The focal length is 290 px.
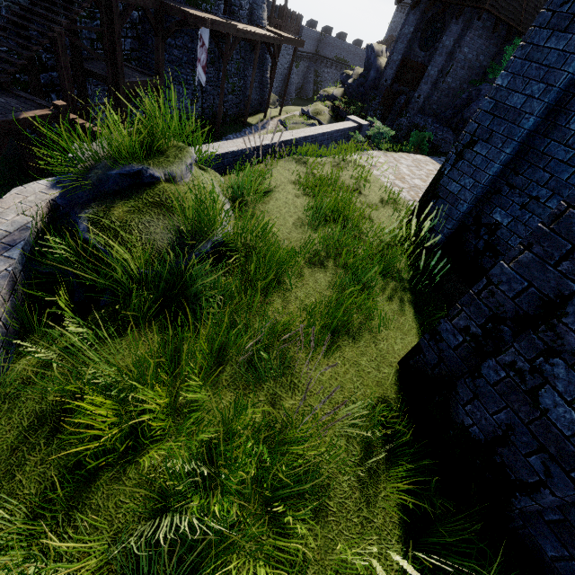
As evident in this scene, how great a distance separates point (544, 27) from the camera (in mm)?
4191

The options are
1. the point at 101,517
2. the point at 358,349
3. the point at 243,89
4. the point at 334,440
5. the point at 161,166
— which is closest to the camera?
the point at 101,517

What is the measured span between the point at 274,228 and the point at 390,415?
3449 mm

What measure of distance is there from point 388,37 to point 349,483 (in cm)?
6841

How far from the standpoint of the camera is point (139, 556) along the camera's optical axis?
6.09 feet

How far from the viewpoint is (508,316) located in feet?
7.93

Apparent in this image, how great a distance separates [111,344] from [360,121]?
1572 cm

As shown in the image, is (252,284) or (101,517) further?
(252,284)

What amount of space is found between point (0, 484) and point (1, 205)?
3464 millimetres

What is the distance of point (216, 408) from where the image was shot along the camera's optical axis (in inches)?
85.0

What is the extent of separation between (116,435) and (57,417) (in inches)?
27.3

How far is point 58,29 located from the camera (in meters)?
10.1

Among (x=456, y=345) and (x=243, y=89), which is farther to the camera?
(x=243, y=89)

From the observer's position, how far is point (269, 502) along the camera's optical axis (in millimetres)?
2232

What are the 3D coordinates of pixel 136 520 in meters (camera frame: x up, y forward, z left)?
(-1.59, 1.96, 1.03)

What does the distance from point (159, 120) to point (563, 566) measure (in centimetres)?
650

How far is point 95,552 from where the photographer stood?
1.82m

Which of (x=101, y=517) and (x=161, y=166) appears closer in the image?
(x=101, y=517)

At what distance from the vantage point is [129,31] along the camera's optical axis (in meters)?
16.5

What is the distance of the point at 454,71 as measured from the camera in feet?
57.5

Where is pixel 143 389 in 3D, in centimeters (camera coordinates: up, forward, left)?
(-82, 230, 115)

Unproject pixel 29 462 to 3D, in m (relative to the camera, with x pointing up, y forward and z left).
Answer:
(-1.27, 2.09, 1.88)

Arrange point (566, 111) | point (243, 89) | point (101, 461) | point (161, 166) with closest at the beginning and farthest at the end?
point (101, 461), point (161, 166), point (566, 111), point (243, 89)
